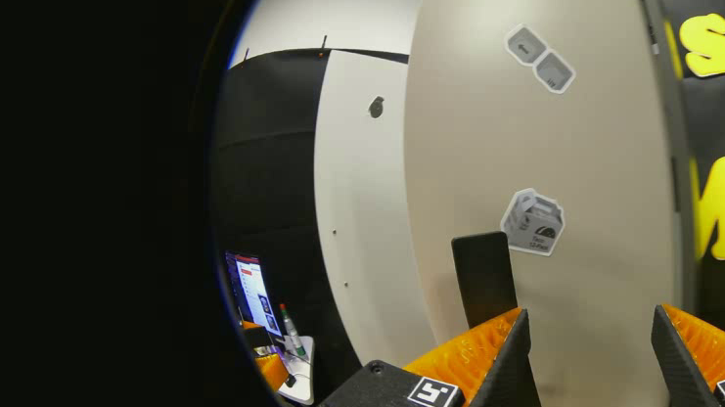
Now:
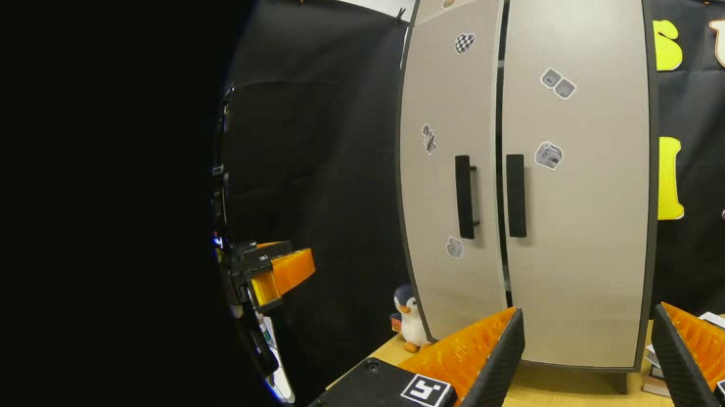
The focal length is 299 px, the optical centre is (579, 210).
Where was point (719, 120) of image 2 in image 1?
out of view
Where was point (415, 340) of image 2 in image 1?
hidden
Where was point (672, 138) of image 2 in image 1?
out of view
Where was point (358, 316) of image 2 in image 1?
hidden
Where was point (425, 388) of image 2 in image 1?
on the gripper
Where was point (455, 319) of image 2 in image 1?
hidden
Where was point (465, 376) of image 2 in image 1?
on the gripper
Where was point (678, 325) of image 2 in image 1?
on the gripper
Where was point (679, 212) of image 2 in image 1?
out of view
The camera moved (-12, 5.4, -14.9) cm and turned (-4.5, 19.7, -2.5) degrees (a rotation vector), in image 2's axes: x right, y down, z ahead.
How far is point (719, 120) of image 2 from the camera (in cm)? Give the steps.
In image 1: out of view, so can't triangulate
Depth by eye: about 91.6 cm
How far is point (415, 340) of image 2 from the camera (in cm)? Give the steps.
In image 1: hidden, so can't triangulate
Depth by eye: about 67.2 cm
